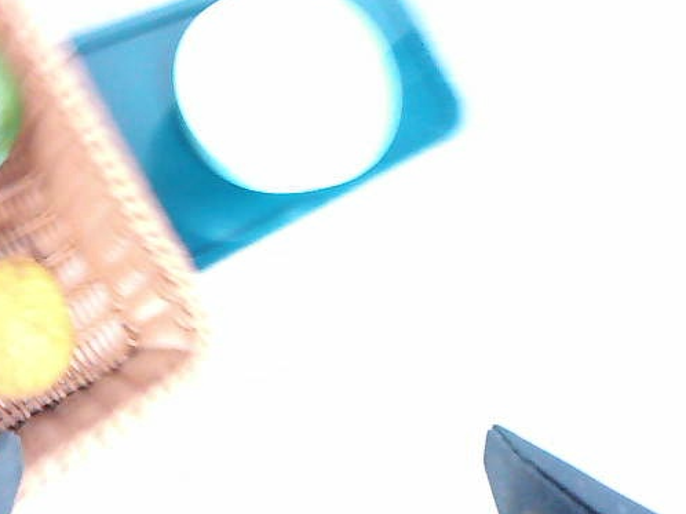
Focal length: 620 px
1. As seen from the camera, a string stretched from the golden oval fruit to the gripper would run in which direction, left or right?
Right
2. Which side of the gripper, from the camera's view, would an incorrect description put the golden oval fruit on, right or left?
Right
